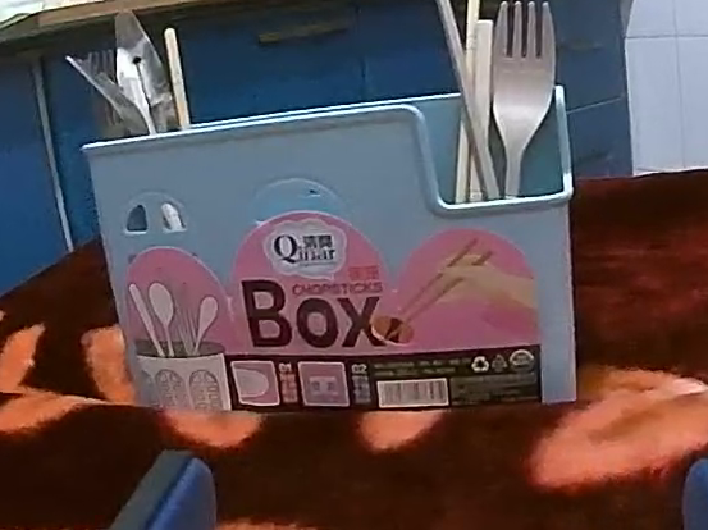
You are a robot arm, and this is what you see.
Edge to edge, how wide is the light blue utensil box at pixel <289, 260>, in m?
0.111 m
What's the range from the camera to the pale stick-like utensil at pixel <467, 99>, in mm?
313 mm
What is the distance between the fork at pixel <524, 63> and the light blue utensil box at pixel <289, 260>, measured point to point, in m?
0.123 m
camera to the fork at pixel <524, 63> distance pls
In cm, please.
31.1 cm
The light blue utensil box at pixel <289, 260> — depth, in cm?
28.0 cm
